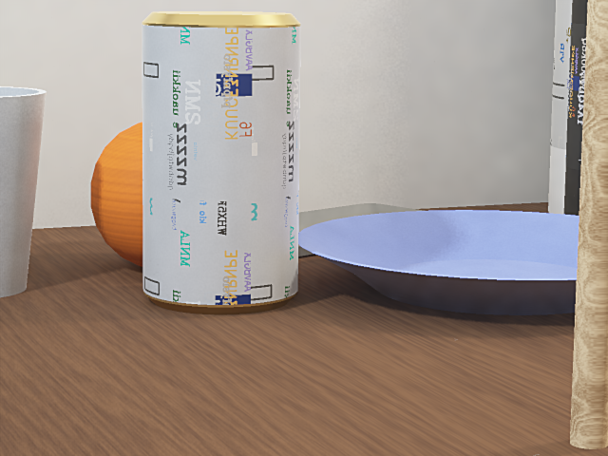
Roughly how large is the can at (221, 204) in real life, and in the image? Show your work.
True span ~ 12.2 cm
Edges: (221, 11), (221, 313)
Apparent span = 313 - 11 = 302 px
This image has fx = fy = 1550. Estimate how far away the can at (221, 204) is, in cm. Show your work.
Distance = focal length * true span / apparent span = 1550 * 12.2 / 302 = 62.6 cm
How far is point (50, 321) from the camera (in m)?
0.621
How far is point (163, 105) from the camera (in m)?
0.627
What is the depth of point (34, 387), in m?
0.523
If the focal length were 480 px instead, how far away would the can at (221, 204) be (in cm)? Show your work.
Distance = focal length * true span / apparent span = 480 * 12.2 / 302 = 19.4 cm
